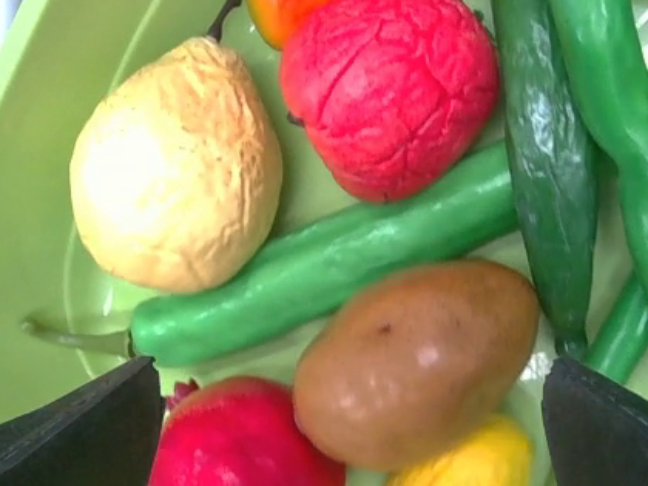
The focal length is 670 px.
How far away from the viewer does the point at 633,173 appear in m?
0.18

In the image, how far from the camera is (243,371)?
276 millimetres

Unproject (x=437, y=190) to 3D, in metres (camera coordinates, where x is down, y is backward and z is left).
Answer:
(-0.017, -0.225, -0.038)

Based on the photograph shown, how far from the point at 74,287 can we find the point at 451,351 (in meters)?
0.18

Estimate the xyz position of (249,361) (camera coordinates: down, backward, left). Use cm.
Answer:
(4.9, -27.4, 3.0)

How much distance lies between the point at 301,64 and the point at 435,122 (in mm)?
43

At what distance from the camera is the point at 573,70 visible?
0.587ft

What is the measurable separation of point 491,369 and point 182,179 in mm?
113

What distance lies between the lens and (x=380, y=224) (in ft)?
0.76

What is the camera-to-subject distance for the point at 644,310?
0.694 feet

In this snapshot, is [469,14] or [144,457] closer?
[144,457]

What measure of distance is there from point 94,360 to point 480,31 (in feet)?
0.71

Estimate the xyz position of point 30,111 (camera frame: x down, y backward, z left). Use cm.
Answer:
(-4.3, -23.0, 9.8)

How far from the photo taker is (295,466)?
227 mm

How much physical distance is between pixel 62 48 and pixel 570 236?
17.2 centimetres

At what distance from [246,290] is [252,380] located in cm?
3.4

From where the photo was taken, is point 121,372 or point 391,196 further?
point 391,196

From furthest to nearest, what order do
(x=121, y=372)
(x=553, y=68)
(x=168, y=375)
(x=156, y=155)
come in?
(x=168, y=375), (x=156, y=155), (x=553, y=68), (x=121, y=372)

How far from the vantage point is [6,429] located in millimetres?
102

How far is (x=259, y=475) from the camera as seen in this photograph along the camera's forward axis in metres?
0.22

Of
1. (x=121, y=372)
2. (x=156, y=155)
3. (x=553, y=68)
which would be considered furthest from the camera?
(x=156, y=155)

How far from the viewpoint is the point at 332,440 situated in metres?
0.21

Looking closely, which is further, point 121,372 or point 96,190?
point 96,190
